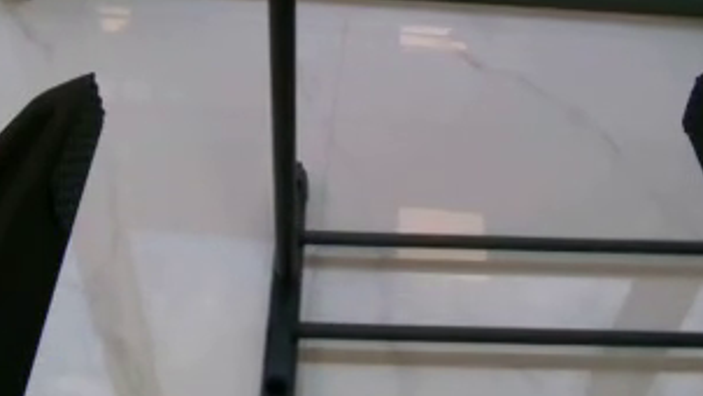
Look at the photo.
Q: Is point (313, 64) further away from the camera than point (615, 327)?
A: Yes.
Q: Depth estimate for point (268, 145), please. Report lengths in m. No need to be exact.
A: About 1.12m.
Q: Could you estimate how far point (417, 71) is from the camera, in m? No need to be exact.
A: About 1.26m.
Q: depth from camera for point (229, 308)
Report lengths in m. No need to be exact.
A: About 0.92m.
Q: What's the depth of point (457, 320) in this frame, in m? No need to be exact.
A: About 0.93m.
Q: distance from camera to point (194, 252), in m? No need to be exact.
A: About 0.98m.
Q: How far off is point (194, 252) from point (615, 327), in m? No need to be exact.
A: About 0.52m.
